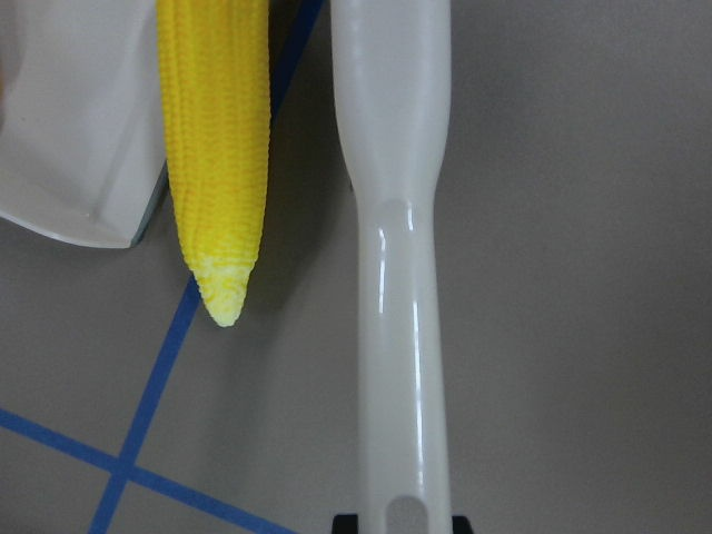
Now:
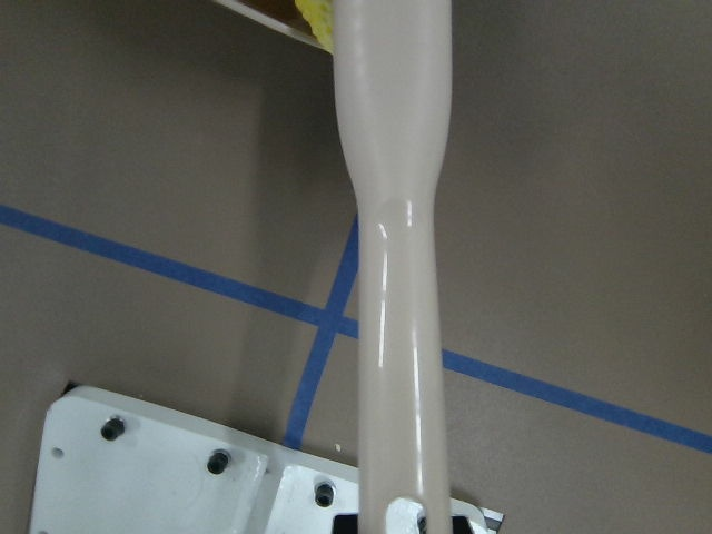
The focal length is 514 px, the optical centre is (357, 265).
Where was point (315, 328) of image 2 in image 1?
[107, 476]
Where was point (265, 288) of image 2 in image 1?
[64, 435]
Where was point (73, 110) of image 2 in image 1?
out of view
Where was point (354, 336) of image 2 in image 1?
[147, 485]
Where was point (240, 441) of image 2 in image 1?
out of view
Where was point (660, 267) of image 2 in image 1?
hidden
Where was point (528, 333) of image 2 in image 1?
[300, 494]
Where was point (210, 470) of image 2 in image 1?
out of view
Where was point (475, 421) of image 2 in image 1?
out of view
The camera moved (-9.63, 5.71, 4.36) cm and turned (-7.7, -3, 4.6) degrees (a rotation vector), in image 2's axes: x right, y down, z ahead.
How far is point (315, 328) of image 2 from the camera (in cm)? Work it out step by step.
Same point in image 1: (107, 476)
Lens distortion: small
Corrected for the turn = (107, 476) rotated by (7.7, 3, -4.6) degrees = (164, 412)
Shift in x = 164 - 315 = -151 px
Pixels from centre = 164 - 357 = -193 px
Depth = (focal length * move right - pixels from centre * move ahead) / shift = (514 * (-9.63) - (-193) * 4.36) / (-151) = (-4949.82 - (-841.48)) / (-151) = -4108.34 / (-151) = 27.2 cm
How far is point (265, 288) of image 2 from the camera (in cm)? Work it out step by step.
Same point in image 1: (64, 435)
Lens distortion: small
Corrected for the turn = (64, 435) rotated by (7.7, 3, -4.6) degrees = (119, 378)
Shift in x = 119 - 265 = -146 px
Pixels from centre = 119 - 357 = -238 px
Depth = (focal length * move right - pixels from centre * move ahead) / shift = (514 * (-9.63) - (-238) * 4.36) / (-146) = (-4949.82 - (-1037.68)) / (-146) = -3912.14 / (-146) = 26.8 cm
